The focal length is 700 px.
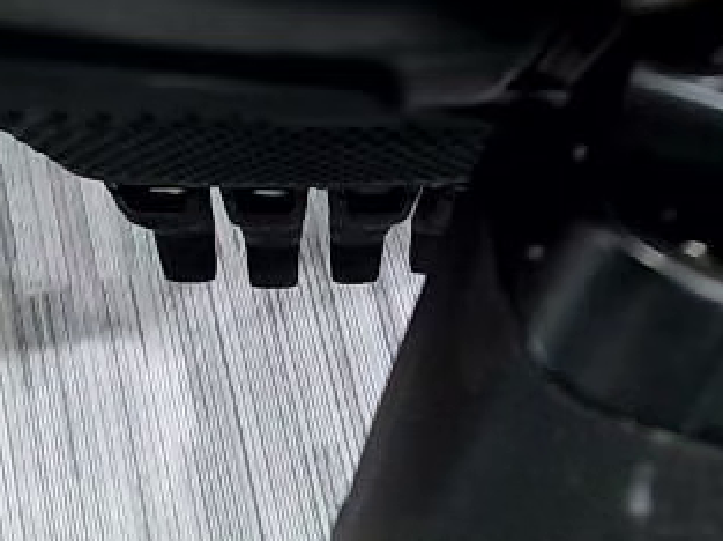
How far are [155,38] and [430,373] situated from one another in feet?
0.120

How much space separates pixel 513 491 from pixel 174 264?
12.3cm

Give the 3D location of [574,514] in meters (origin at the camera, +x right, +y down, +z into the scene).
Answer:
(0.017, 0.019, 0.055)

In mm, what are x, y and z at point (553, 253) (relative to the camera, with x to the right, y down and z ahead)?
(14, -1, 54)

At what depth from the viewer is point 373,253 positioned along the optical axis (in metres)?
0.155

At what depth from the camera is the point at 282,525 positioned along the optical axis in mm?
564

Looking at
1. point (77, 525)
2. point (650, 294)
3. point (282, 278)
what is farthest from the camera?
point (77, 525)

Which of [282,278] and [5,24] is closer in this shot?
[5,24]

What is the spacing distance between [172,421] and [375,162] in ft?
1.808

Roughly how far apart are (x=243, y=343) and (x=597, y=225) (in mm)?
581

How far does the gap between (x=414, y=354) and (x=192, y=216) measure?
8.7 centimetres

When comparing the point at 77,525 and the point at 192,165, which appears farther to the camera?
the point at 77,525

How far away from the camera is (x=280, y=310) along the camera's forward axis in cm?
62.9

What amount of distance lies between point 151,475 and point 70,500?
0.231ft

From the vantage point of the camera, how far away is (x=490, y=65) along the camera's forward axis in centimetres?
6.2

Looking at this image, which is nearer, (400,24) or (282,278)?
(400,24)

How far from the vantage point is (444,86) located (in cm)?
6.5

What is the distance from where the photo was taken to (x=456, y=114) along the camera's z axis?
0.230 ft

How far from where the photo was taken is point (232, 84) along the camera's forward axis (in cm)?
6.6

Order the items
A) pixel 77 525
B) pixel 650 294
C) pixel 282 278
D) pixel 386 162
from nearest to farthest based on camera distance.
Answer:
pixel 650 294, pixel 386 162, pixel 282 278, pixel 77 525

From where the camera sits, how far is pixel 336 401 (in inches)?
23.78

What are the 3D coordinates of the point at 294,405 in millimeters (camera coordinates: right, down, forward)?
(-58, 118, 600)

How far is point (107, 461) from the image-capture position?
57.2 centimetres
